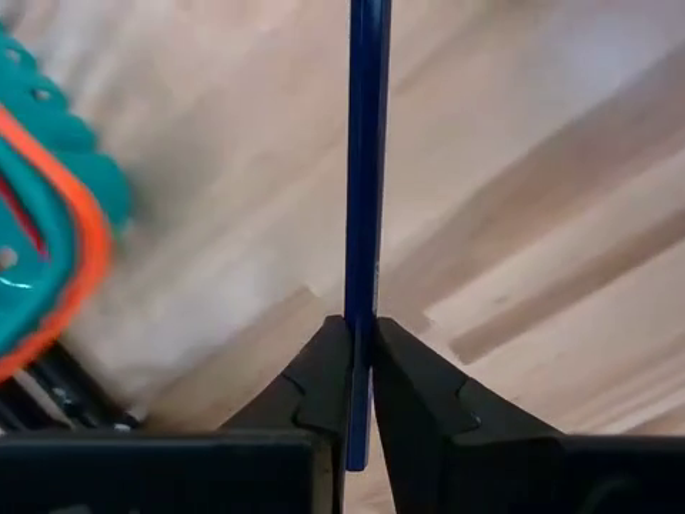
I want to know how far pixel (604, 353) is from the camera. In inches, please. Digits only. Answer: 10.7
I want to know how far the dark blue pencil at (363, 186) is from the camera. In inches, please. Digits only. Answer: 3.7
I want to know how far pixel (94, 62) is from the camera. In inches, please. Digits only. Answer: 10.3
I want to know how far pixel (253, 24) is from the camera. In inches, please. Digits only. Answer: 9.7
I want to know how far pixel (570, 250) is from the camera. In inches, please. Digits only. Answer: 10.1
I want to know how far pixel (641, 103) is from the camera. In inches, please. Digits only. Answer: 9.2
